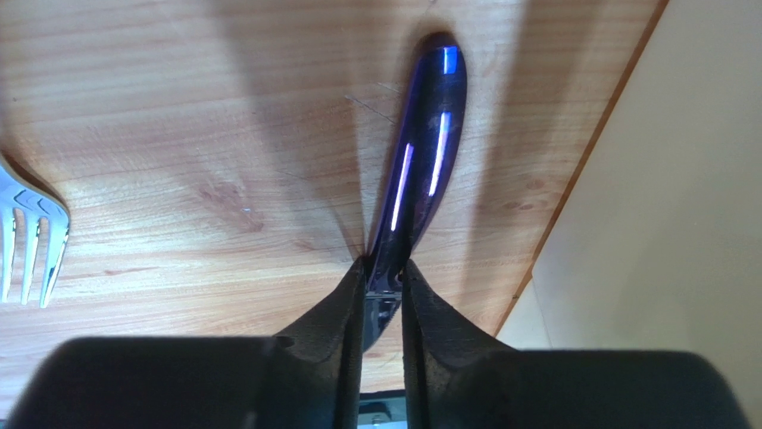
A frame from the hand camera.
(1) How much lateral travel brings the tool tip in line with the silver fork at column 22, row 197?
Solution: Left 98 millimeters.
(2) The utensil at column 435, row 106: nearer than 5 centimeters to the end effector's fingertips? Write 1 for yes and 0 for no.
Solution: 0
